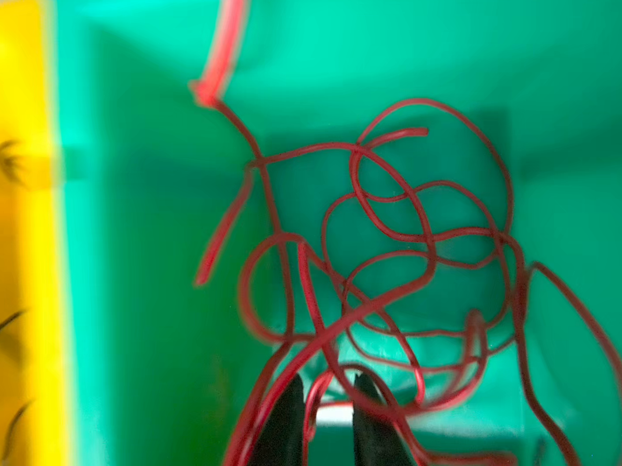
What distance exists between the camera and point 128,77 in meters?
0.064

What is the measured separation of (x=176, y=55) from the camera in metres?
0.067

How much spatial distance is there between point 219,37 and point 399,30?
0.038 m

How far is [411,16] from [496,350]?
0.358 feet

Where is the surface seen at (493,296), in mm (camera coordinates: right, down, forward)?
(68, 22, 109)

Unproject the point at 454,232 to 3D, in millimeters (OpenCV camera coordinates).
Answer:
(55, 0, 110)

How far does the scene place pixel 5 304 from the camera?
14.8cm

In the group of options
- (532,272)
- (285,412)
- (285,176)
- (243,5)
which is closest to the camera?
(243,5)

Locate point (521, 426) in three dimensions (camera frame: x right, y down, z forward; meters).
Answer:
(0.078, 0.067, 0.108)

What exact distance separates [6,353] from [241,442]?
0.147 m

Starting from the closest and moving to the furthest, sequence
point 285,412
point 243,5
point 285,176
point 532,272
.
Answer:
point 243,5
point 285,412
point 532,272
point 285,176

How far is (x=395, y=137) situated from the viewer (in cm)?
11.3

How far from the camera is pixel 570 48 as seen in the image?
0.196ft

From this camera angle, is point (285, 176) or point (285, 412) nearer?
point (285, 412)

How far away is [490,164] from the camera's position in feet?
0.346

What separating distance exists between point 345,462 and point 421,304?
70 mm

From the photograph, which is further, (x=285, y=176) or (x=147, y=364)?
(x=285, y=176)

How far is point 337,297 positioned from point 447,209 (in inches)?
2.12

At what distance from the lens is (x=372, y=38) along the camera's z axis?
6.2cm

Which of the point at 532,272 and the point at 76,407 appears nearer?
the point at 76,407

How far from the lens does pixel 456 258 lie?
111 millimetres

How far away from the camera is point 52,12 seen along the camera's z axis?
5.9 cm

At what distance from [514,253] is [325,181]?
75 mm
